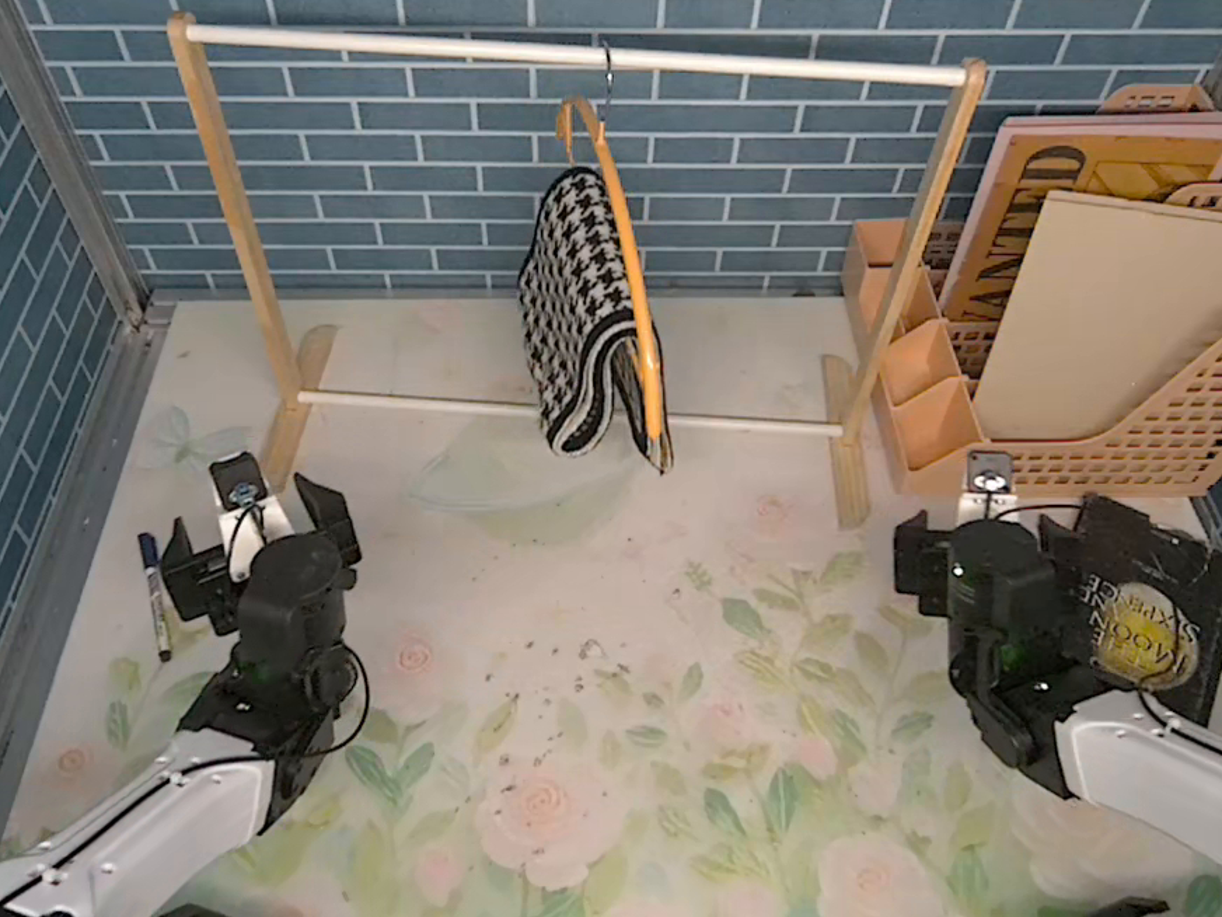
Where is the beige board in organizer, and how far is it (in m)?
(1120, 286), 0.928 m
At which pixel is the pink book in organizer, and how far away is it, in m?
(1032, 159), 0.973 m
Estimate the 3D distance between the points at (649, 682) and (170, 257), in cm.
75.3
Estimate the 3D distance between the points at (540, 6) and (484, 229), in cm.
29.1
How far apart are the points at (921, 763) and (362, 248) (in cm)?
80.9
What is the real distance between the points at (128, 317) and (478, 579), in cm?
60.2
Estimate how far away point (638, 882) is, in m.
0.823
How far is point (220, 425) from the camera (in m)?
1.106
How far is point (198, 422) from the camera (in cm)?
110.9
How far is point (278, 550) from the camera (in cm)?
66.8
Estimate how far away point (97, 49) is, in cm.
101.4
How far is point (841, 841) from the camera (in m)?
0.845
